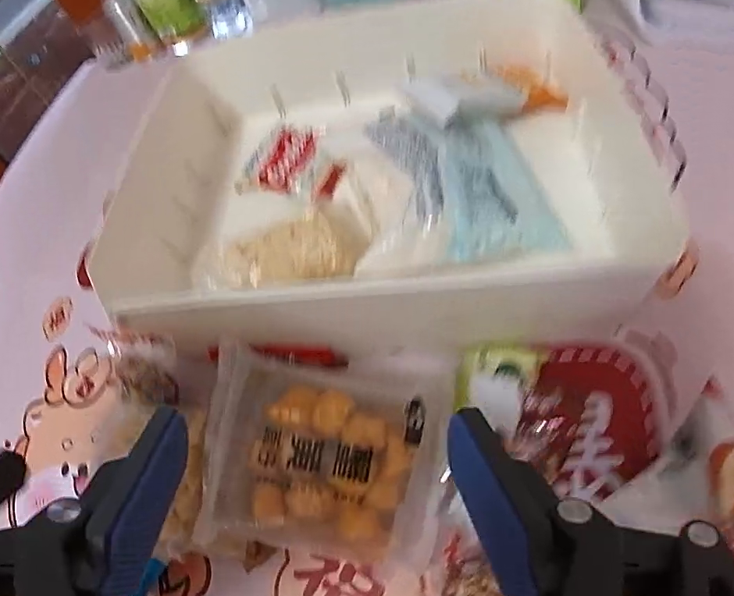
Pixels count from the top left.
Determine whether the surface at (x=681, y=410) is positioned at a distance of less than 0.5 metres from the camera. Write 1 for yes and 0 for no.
1
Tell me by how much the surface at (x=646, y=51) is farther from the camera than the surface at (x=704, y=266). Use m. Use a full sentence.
The surface at (x=646, y=51) is farther from the camera than the surface at (x=704, y=266) by 0.098 metres.
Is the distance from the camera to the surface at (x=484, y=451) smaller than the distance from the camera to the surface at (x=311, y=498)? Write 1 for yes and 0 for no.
1
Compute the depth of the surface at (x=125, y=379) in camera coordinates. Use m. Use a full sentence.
The camera sees the surface at (x=125, y=379) at a depth of 0.254 metres.
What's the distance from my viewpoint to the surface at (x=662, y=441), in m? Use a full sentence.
The surface at (x=662, y=441) sits 0.210 metres from the camera.
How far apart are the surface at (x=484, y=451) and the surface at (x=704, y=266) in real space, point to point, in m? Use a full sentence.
The surface at (x=484, y=451) and the surface at (x=704, y=266) sit about 0.248 metres from each other.
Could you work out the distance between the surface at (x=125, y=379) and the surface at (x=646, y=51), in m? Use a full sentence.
The straight-line distance between the surface at (x=125, y=379) and the surface at (x=646, y=51) is 0.501 metres.
